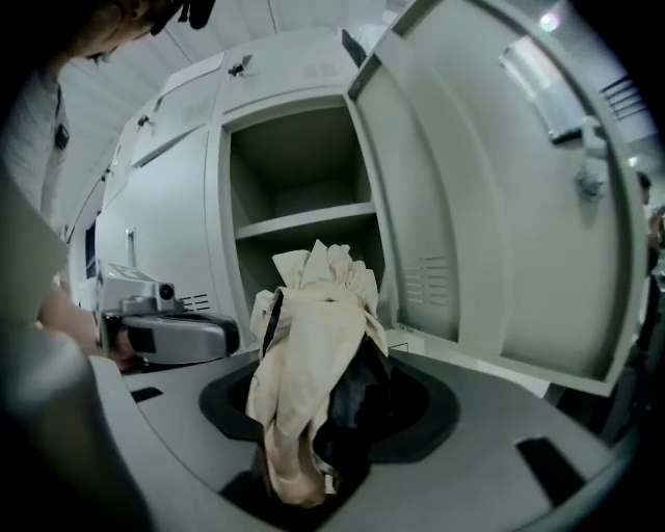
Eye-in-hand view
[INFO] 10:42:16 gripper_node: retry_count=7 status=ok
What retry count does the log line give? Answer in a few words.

7

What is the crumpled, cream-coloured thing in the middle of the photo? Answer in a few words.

A piece of fabric

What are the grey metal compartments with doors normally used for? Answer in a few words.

Storing belongings

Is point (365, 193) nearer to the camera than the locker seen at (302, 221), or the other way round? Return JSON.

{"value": "locker seen at (302, 221)"}

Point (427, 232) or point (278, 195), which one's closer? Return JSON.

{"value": "point (427, 232)"}

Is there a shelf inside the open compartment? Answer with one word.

Yes

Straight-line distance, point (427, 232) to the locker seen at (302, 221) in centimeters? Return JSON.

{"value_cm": 19.7}

